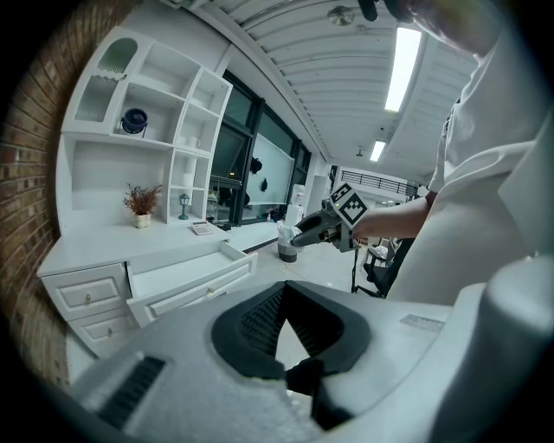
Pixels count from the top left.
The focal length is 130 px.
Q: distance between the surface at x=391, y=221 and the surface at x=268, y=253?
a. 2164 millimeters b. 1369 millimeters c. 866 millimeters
a.
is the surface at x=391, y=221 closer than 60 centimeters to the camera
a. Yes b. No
a.
